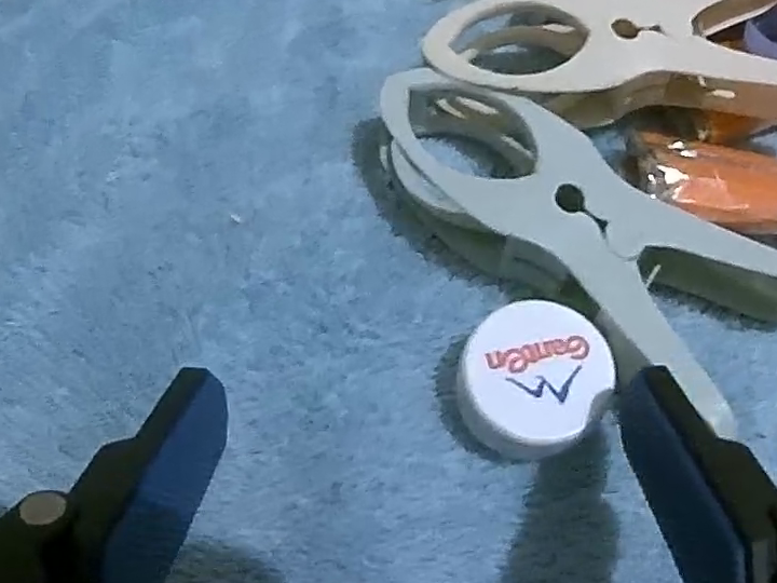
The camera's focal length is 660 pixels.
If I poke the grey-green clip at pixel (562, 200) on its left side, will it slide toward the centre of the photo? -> No
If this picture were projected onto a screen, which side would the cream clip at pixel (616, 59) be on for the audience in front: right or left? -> Right
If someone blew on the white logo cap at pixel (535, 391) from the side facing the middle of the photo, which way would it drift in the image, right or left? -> Right
